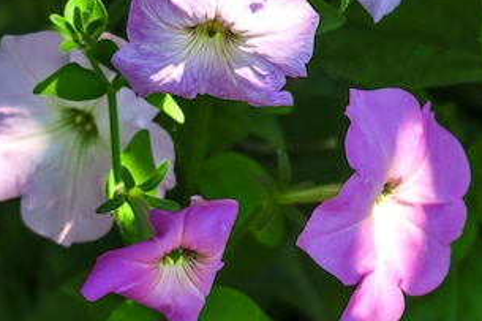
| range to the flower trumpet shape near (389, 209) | 20.3 inches |
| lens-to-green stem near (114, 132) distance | 19.2 inches |
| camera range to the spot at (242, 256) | 22.5 inches |
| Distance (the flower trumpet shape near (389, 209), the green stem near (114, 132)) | 3.0 inches |
